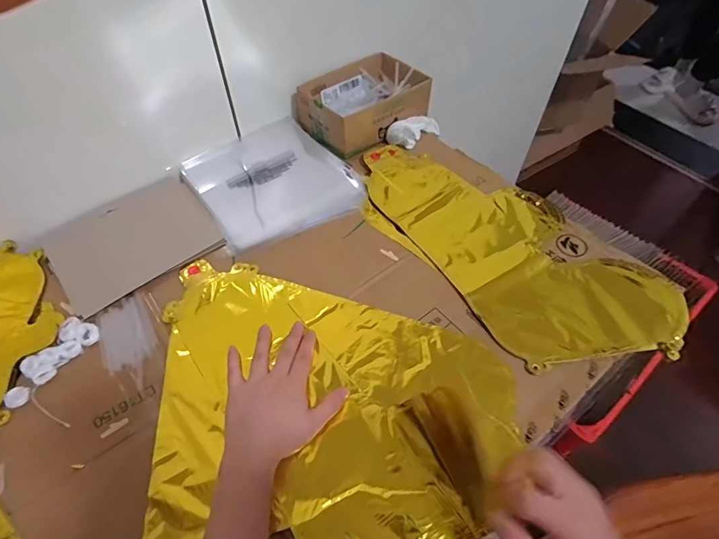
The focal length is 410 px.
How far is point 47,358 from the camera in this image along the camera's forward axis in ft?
1.408

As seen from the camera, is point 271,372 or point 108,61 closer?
point 271,372

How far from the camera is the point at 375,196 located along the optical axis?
23.49 inches

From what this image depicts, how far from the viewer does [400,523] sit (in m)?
0.350

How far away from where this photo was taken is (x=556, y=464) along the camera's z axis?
30.6 cm

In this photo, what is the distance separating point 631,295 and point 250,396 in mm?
443

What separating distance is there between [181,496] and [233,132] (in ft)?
1.709

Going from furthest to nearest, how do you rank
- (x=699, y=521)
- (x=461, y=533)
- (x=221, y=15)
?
1. (x=699, y=521)
2. (x=221, y=15)
3. (x=461, y=533)

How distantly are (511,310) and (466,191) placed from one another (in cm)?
20.3

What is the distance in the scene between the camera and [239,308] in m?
0.479

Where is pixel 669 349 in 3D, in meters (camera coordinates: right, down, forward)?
(0.342, 0.090, 0.469)

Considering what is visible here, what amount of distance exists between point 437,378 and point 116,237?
17.94 inches

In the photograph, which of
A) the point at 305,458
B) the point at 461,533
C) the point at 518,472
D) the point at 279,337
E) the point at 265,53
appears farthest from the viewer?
the point at 265,53

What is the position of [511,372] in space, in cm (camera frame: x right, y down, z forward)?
(16.0, 11.0, 44.0)

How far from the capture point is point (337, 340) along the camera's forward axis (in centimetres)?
46.1

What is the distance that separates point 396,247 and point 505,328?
0.167 meters

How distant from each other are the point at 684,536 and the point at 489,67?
1.243m

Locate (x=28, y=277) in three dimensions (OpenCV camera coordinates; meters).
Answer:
(-0.426, 0.012, 0.510)

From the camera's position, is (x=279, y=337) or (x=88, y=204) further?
(x=88, y=204)

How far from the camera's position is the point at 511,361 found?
1.463 feet

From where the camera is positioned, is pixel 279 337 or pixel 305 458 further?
pixel 279 337

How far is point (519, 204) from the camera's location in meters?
0.583

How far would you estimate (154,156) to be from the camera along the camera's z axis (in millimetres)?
598
